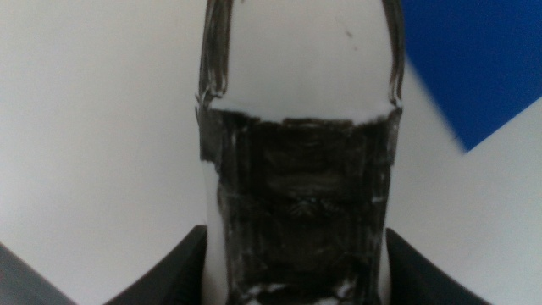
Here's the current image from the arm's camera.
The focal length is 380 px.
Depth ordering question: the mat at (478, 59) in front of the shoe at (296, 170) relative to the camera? No
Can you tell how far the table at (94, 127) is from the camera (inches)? About 6.8 inches from the camera.
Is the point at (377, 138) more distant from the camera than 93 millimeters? Yes
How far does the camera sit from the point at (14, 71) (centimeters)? That's 16.4 centimeters.
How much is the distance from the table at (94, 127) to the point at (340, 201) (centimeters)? About 13.6 centimeters apart.
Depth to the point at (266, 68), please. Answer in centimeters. Its depth is about 7.1 centimeters.
